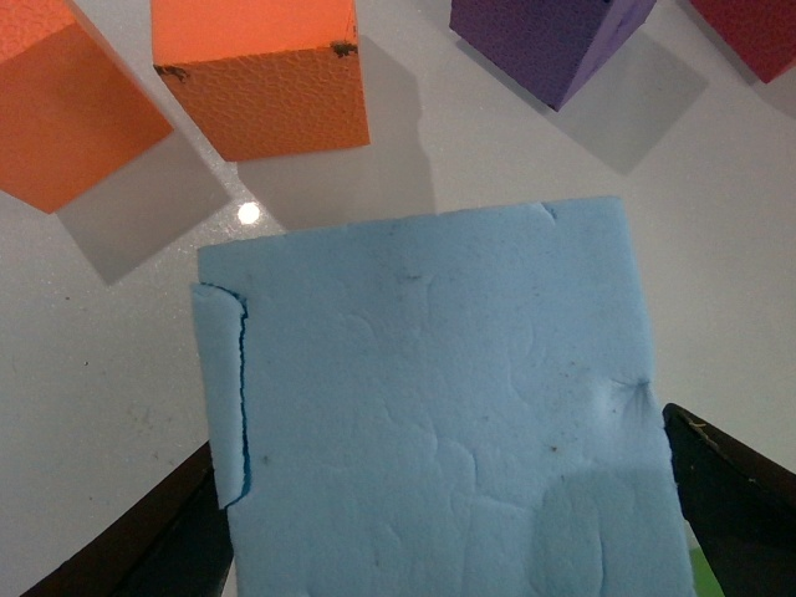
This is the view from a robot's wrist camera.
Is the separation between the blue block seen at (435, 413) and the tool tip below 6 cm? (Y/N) Y.
